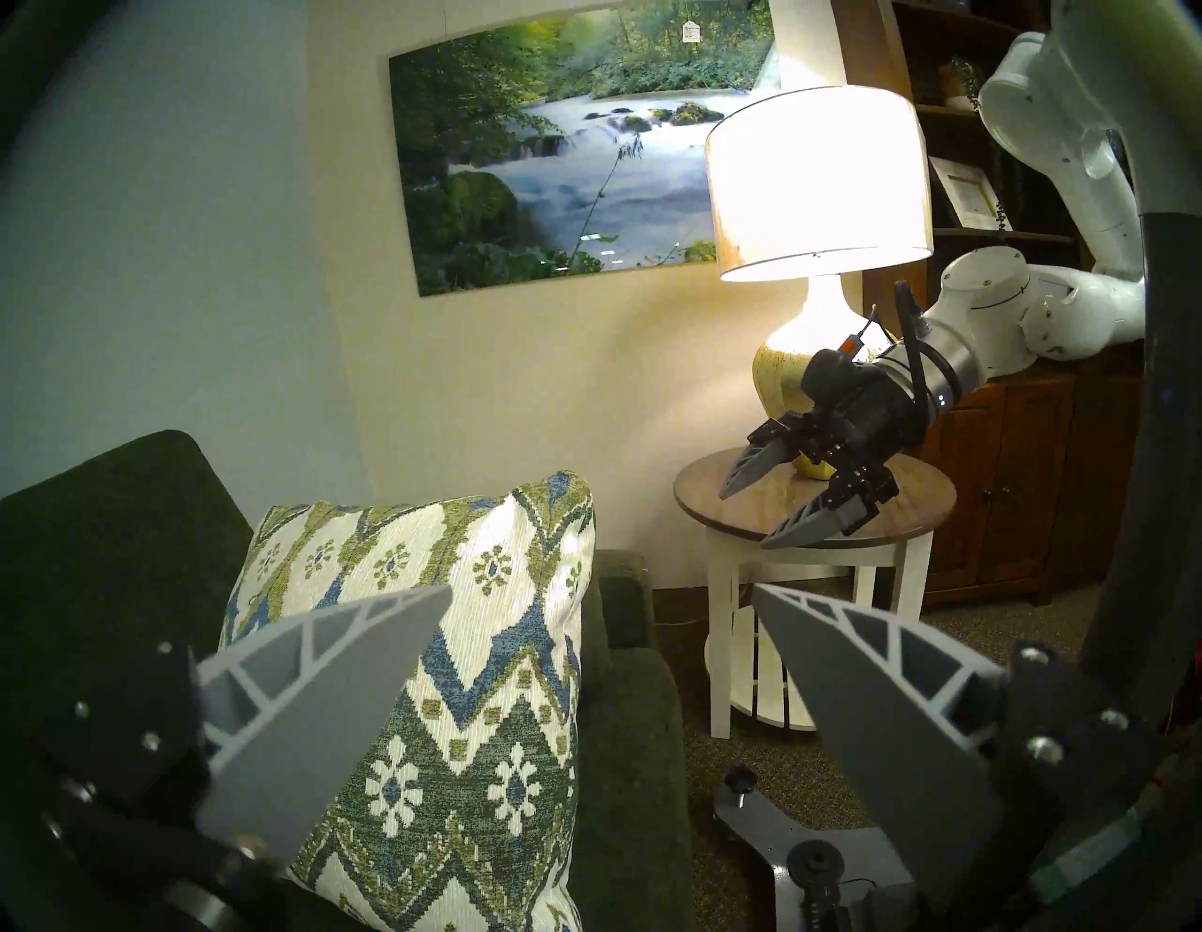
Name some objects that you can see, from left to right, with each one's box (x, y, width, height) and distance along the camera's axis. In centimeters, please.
1. waterfall landscape picture: [390, 0, 390, 296], 127.0 cm
2. round wooden side table: [674, 448, 282, 290], 113.4 cm
3. table lamp: [706, 85, 226, 333], 68.3 cm
4. white picture frame: [929, 156, 84, 76], 101.2 cm
5. potted plant: [939, 56, 41, 55], 85.9 cm

